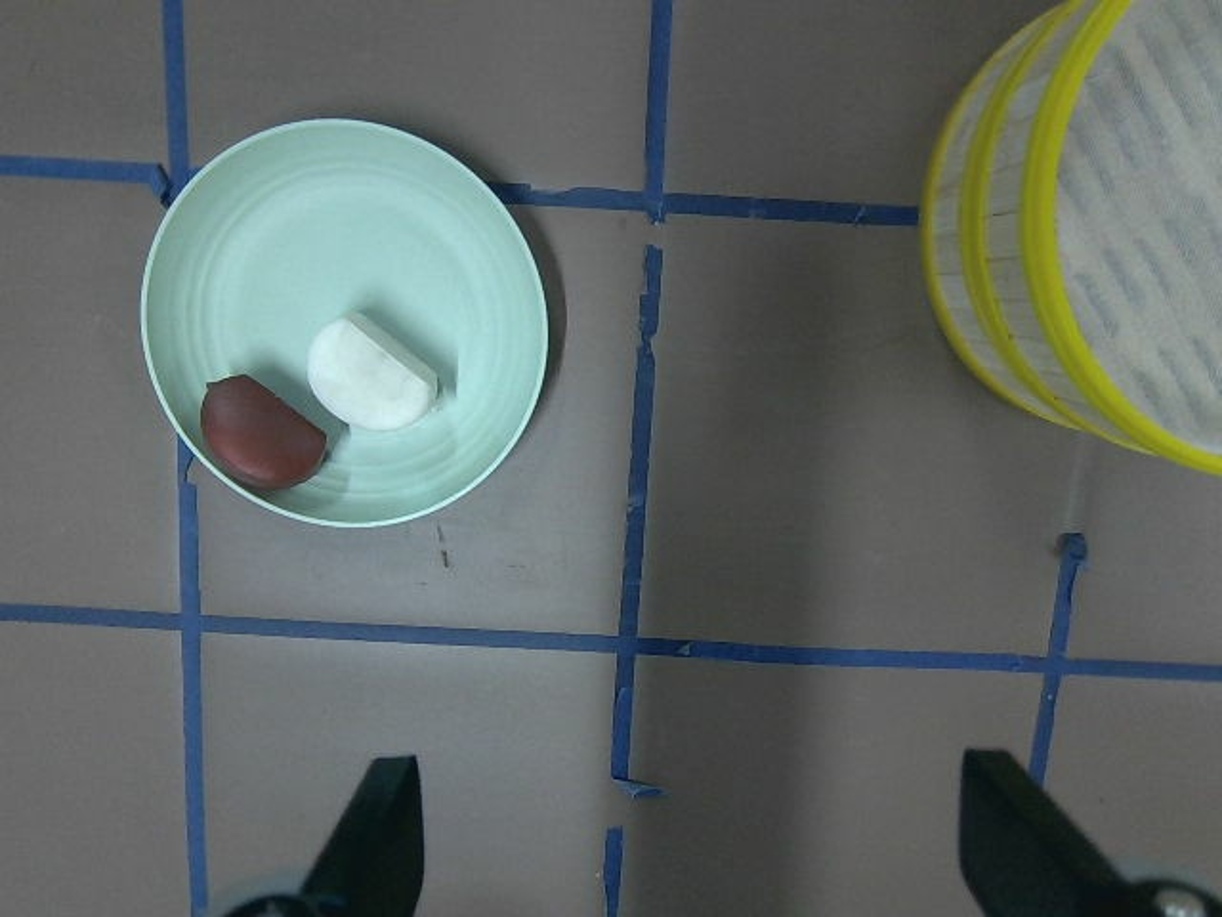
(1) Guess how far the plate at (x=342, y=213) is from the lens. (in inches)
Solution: 17.6
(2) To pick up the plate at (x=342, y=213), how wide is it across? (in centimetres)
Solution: 19.7
